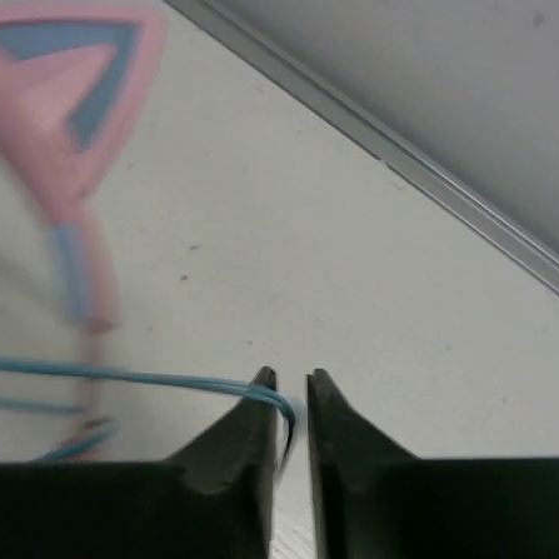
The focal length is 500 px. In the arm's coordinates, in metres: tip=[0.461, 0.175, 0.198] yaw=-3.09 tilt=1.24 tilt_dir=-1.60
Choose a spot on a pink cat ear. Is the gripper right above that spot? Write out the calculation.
Pink cat ear: pixel (83, 63)
Where the gripper would land: (222, 451)
Error right in the image ≈ -0.061 m
Error up in the image ≈ 0.066 m
Image right, in the arm's axes = (cos(yaw), sin(yaw)) = (cos(-3.09), sin(-3.09)) = (-0.999, -0.052)
Image up, in the arm's axes = (-sin(yaw), cos(yaw)) = (0.052, -0.999)
Move = error right * image right + error up * image up = -0.061 * (-0.999, -0.052) + 0.066 * (0.052, -0.999) = (0.064, -0.063) m
Goal = tip + move = (0.461, 0.175) + (0.064, -0.063) = (0.525, 0.112) m
Length of the move = sqrt(0.064^2 + (-0.063)^2) = 0.090 m
Lined up (within 0.02 m)? 0.090 >= 0.02, so no
